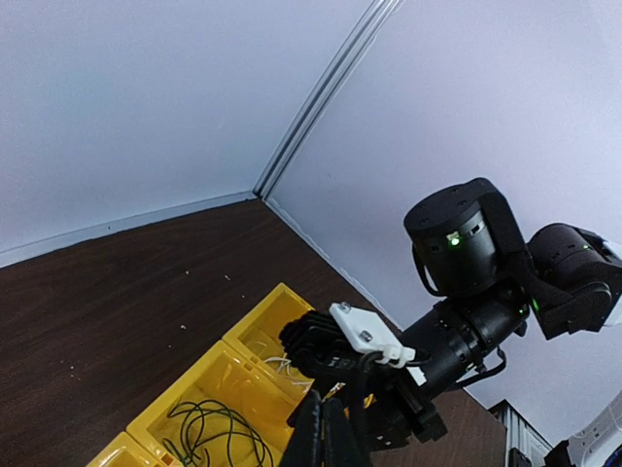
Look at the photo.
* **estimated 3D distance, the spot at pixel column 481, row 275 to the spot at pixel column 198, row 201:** 48.9 cm
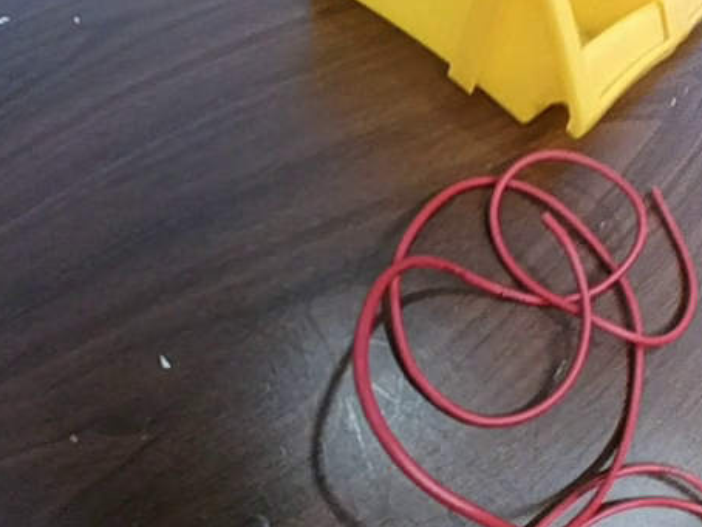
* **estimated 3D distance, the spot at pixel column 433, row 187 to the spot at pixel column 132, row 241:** 11.2 cm
